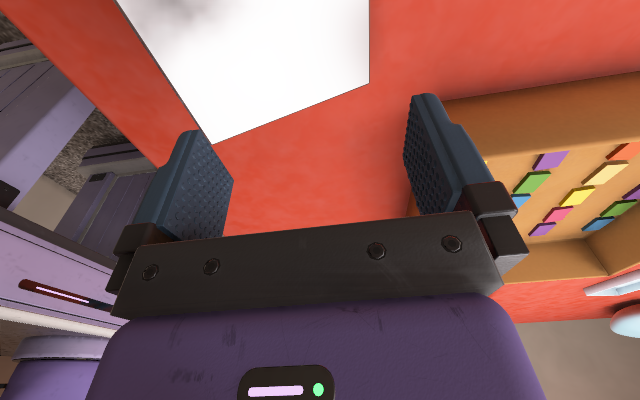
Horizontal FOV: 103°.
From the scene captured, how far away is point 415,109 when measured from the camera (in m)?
0.10

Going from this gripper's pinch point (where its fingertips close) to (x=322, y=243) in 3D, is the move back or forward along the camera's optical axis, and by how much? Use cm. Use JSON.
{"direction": "back", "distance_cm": 6.2}

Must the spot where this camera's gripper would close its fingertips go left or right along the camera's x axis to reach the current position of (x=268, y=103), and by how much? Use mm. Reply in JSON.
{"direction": "left", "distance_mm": 47}

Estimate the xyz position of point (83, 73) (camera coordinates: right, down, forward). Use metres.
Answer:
(-0.300, -0.161, 0.325)

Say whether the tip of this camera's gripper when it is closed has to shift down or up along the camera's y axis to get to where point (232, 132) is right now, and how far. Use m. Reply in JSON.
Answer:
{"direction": "up", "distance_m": 0.043}

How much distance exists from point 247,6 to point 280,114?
0.10 meters

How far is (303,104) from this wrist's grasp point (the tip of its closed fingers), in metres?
0.17

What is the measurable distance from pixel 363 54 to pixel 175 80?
0.18 metres

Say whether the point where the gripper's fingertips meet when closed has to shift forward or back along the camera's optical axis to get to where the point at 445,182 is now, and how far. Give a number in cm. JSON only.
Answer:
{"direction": "back", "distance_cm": 4.6}

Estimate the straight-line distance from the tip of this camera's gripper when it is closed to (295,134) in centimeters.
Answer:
29.9

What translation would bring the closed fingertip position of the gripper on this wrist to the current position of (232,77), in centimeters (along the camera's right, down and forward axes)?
(-7.3, -8.1, 10.0)

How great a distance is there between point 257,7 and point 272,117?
0.10 metres

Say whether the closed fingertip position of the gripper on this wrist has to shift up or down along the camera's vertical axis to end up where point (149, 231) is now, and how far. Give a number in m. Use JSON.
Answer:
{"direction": "down", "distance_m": 0.039}

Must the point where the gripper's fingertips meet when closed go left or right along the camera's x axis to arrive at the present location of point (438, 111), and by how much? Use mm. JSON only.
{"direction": "right", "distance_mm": 51}

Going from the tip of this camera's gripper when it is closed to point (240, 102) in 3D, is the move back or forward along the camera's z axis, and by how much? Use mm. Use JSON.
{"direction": "forward", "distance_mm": 119}

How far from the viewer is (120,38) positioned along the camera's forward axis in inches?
11.58

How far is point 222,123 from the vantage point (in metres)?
0.26

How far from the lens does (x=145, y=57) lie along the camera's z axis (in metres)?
0.31

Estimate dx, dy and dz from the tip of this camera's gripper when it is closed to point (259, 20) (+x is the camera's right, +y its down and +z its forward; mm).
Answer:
(-43, -116, 77)

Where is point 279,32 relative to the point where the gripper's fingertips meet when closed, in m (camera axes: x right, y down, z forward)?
(-0.029, -0.114, 0.089)
